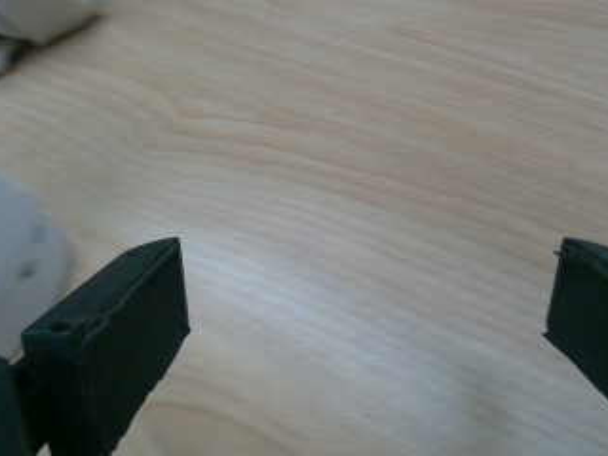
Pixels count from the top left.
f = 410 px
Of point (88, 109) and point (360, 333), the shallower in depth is point (360, 333).
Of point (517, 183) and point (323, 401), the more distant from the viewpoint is point (517, 183).
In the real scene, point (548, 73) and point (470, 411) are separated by 16.6 centimetres, point to point.
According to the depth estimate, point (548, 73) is 19.5 centimetres from the camera.
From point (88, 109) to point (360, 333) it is 19.4 centimetres.
